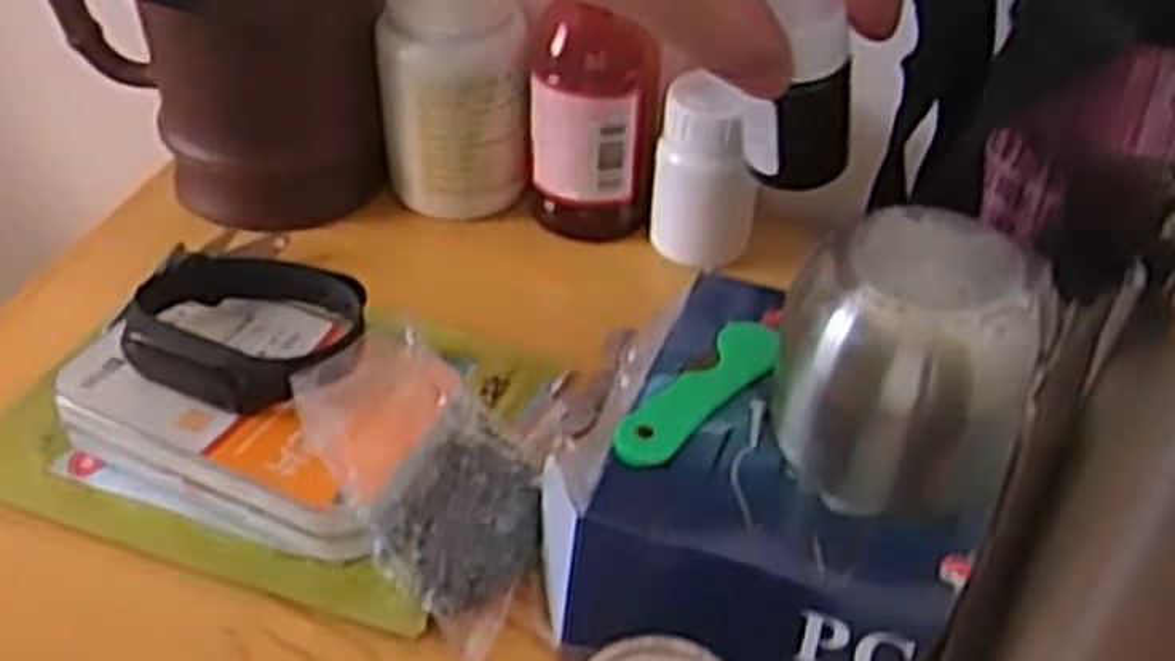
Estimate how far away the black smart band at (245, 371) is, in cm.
35.9
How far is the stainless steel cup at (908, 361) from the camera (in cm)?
28.9
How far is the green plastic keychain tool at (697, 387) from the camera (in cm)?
32.0
